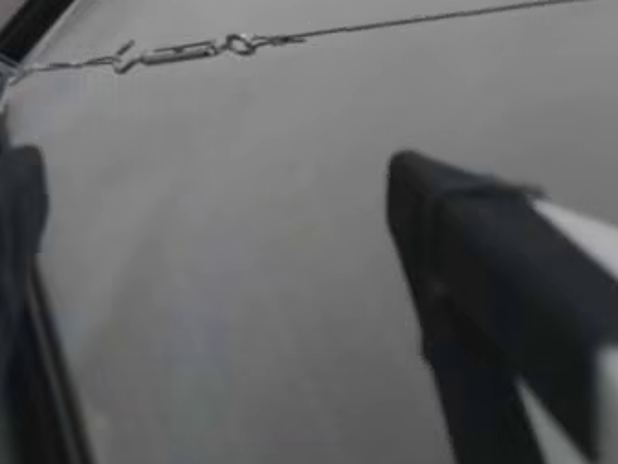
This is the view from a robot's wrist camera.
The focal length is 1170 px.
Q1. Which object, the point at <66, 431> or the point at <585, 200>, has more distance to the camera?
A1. The point at <66, 431>

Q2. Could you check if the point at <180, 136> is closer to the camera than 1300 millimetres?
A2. Yes

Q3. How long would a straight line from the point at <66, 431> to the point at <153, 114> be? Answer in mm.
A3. 206 millimetres

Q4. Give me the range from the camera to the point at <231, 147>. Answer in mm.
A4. 667 millimetres

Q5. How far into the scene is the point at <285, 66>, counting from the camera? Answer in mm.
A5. 660 millimetres

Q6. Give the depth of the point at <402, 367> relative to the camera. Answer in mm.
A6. 548 millimetres

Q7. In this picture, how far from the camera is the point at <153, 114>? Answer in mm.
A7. 720 millimetres

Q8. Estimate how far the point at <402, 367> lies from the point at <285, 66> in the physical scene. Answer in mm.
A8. 200 millimetres

